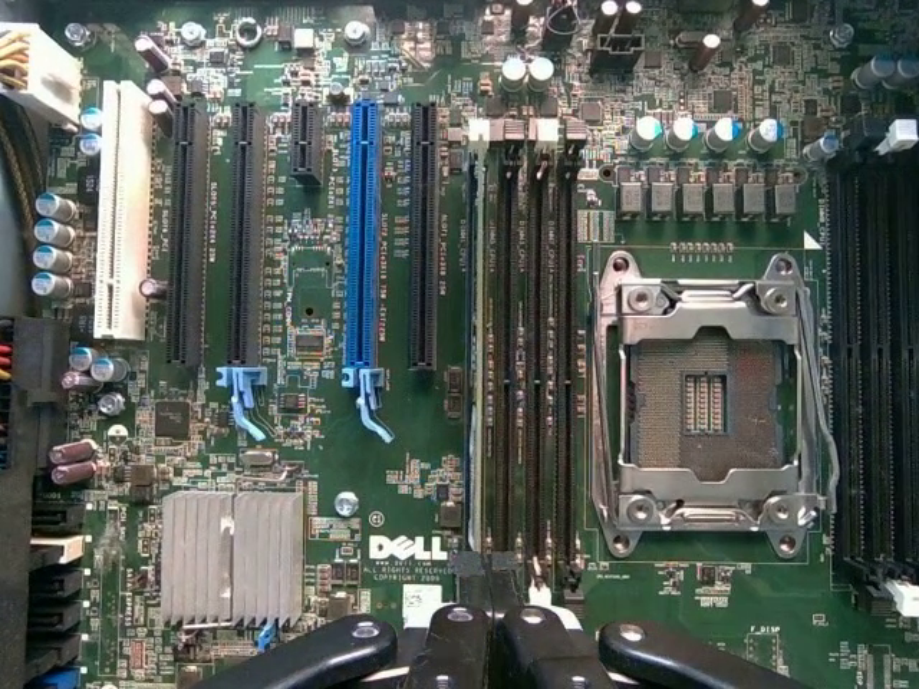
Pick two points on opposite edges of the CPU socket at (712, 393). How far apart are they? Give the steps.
Real size ~ 8.4 cm
Edges: (711, 529), (713, 280)
Size in pixels = sqrt((713 - 711)**2 + (529 - 280)**2) = 249 px
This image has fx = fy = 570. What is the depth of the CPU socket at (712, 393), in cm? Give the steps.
Depth = focal length * real size / size in pixels = 570 * 8.4 / 249 = 19.2 cm
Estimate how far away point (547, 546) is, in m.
0.19
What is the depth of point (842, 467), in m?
0.19
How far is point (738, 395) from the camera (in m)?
0.19
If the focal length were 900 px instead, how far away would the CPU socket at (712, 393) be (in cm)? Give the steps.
Depth = focal length * real size / size in pixels = 900 * 8.4 / 249 = 30.4 cm
